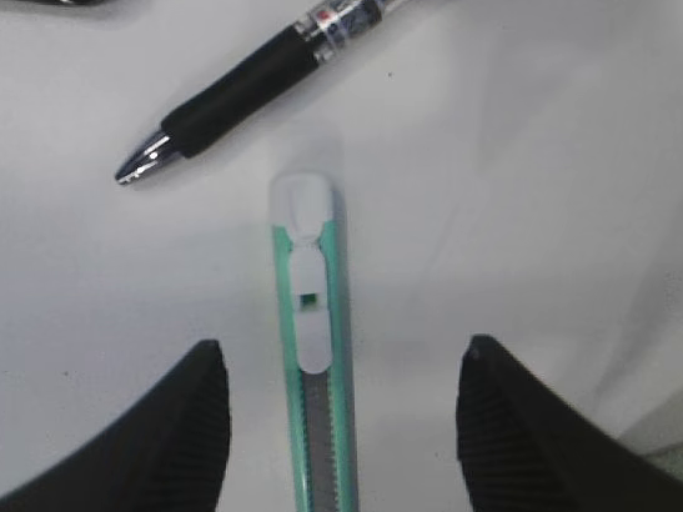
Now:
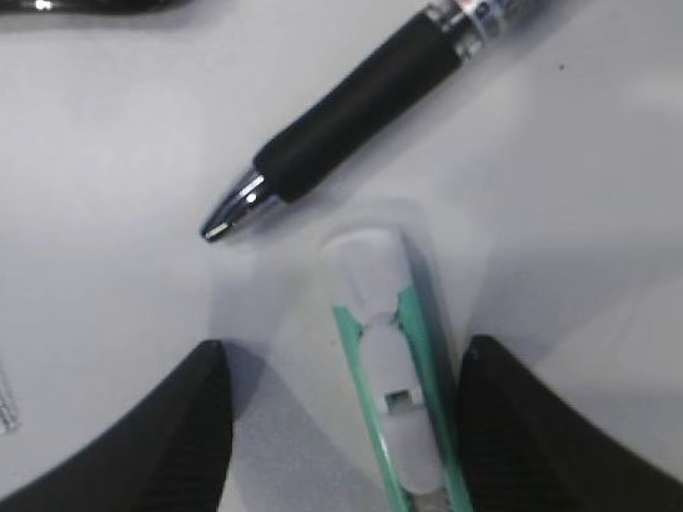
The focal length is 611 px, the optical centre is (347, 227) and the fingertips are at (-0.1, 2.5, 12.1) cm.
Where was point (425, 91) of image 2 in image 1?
[293, 83]
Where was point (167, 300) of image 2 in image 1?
[84, 229]
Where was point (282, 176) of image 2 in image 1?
[184, 137]
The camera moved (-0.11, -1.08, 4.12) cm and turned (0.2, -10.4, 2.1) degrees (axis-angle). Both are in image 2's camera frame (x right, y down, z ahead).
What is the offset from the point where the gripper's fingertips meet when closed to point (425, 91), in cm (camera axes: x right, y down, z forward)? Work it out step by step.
Same point in image 1: (293, 83)
Lens distortion: small
Without the rotation = (293, 83) rotated by (-0.2, 10.4, -2.1) degrees = (399, 85)
Parallax in x = 399 - 425 = -26 px
Pixels from centre = 399 - 347 = 52 px
Depth = (focal length * move right - pixels from centre * move ahead) / parallax = (611 * (-0.11) - 52 * 4.12) / (-26) = (-67.21 - 214.24) / (-26) = -281.45 / (-26) = 10.8 cm
Right of the camera = (x - centre x) * depth / focal length = (425 - 347) * 10.8 / 611 = 1.4 cm
Down from the camera = (y - centre y) * depth / focal length = (91 - 227) * 10.8 / 611 = -2.4 cm
From the fingertips = (right, down, depth) - fingertips = (1.4, -2.4, 10.8) - (-0.1, 2.5, 12.1) = (1.5, -4.9, -1.3) cm
Is that point where the fingertips would close? no
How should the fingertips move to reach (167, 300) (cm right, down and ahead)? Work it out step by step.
Same point in image 1: (84, 229)
Lens distortion: small
Without the rotation = (84, 229) rotated by (-0.2, 10.4, -2.1) degrees = (207, 238)
Parallax in y = 238 - 300 = -62 px
Pixels from centre = 238 - 227 = 11 px
Depth = (focal length * move down - pixels from centre * move ahead) / parallax = (611 * (-1.08) - 11 * 4.12) / (-62) = (-659.88 - 45.32) / (-62) = -705.2 / (-62) = 11.4 cm
Right of the camera = (x - centre x) * depth / focal length = (167 - 347) * 11.4 / 611 = -3.4 cm
Down from the camera = (y - centre y) * depth / focal length = (300 - 227) * 11.4 / 611 = 1.4 cm
From the fingertips = (right, down, depth) - fingertips = (-3.4, 1.4, 11.4) - (-0.1, 2.5, 12.1) = (-3.3, -1.1, -0.7) cm
Is that point where the fingertips would close? maybe
